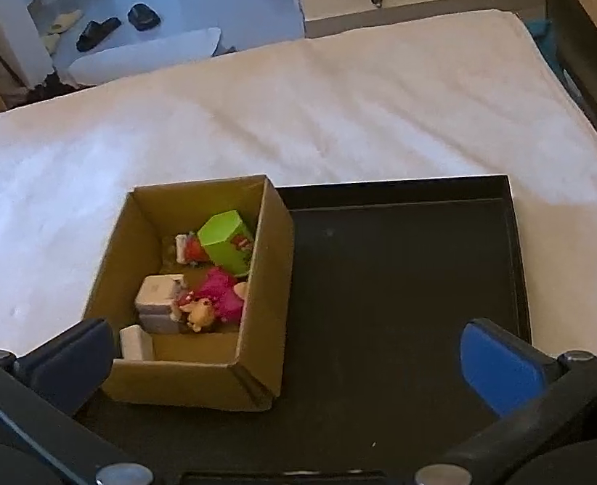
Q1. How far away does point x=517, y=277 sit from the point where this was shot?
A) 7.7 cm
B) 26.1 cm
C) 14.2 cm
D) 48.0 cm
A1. D)

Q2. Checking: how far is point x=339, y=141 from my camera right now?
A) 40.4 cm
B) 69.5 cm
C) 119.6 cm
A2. B)

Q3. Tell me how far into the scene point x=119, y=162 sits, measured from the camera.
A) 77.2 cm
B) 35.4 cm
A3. A)

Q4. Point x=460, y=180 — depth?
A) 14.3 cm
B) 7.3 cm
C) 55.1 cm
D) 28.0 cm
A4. C)

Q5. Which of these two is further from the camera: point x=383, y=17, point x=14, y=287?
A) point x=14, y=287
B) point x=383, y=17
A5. B)

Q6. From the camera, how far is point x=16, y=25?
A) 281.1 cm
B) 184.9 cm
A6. B)

